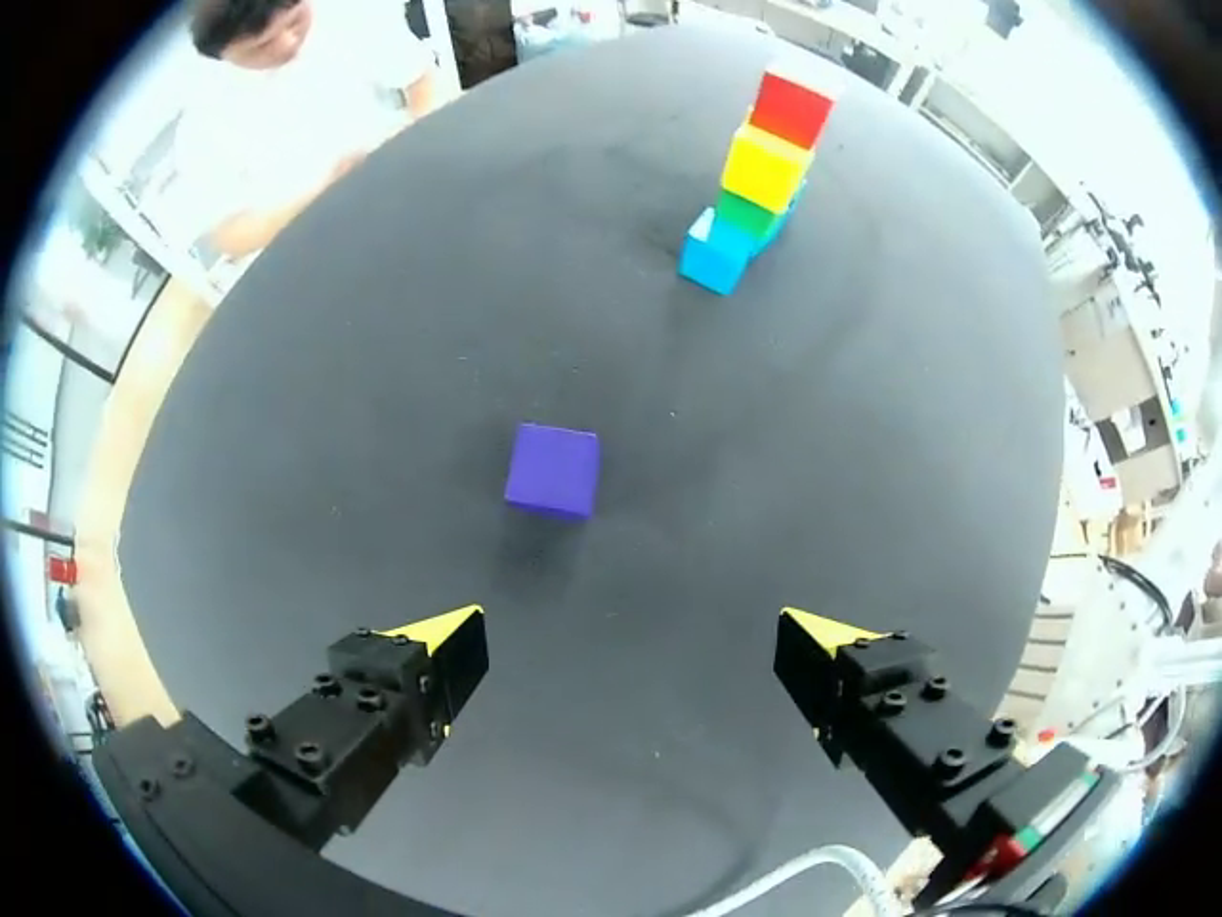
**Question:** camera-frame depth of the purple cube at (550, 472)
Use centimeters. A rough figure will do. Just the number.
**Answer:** 14

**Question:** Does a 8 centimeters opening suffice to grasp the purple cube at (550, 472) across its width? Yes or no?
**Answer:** yes

